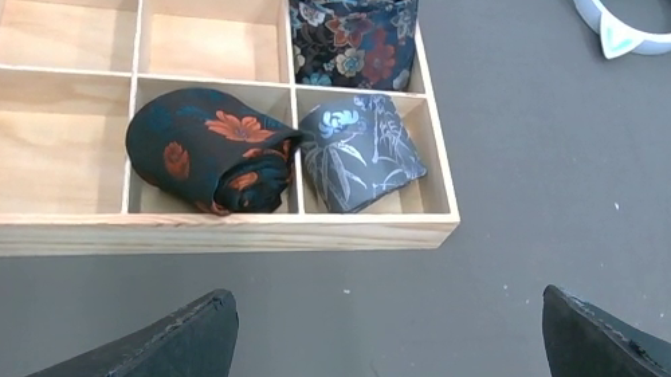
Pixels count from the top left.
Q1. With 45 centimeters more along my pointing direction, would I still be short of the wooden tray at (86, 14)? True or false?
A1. False.

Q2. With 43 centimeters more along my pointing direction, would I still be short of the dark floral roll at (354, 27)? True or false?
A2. False.

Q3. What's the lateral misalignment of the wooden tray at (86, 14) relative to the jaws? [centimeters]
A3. Left by 24.3 centimeters.

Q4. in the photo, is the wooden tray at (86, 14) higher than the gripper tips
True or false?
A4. True.

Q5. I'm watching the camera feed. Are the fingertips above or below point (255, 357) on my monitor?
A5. Above.

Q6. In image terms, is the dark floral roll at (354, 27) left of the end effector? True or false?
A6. True.

